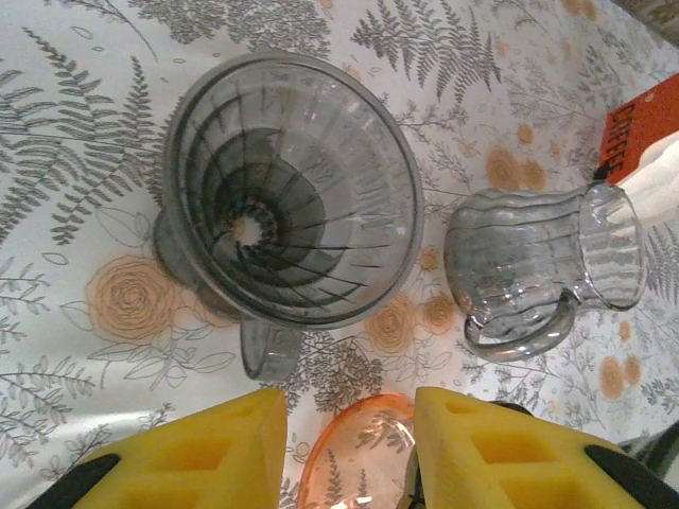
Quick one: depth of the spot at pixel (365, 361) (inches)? 9.8 in.
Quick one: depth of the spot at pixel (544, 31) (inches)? 16.4 in.
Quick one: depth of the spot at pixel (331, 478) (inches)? 8.9 in.
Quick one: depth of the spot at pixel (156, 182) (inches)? 8.0 in.
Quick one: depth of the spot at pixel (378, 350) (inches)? 10.1 in.
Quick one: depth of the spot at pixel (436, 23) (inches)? 13.1 in.
